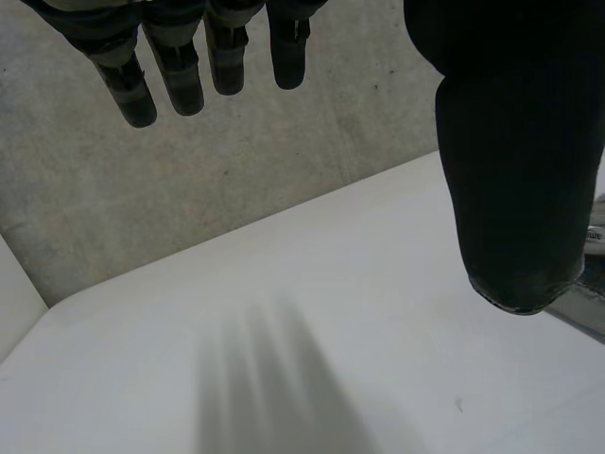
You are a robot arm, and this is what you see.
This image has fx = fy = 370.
(1) Judging from the image, how far is the surface at [323, 437] from the surface at [80, 174]? No need to be exact.
Solution: About 561 millimetres.
(2) From where this photo was taken, how far away is the surface at [80, 174]? No need to be exact.
Solution: About 584 millimetres.
(3) How far back from the lens is the surface at [246, 251]? No need to be exact.
Solution: About 545 millimetres.
(4) Can you tell if the surface at [298, 241] is closer to the camera than the surface at [39, 247]? Yes or no?
Solution: Yes.
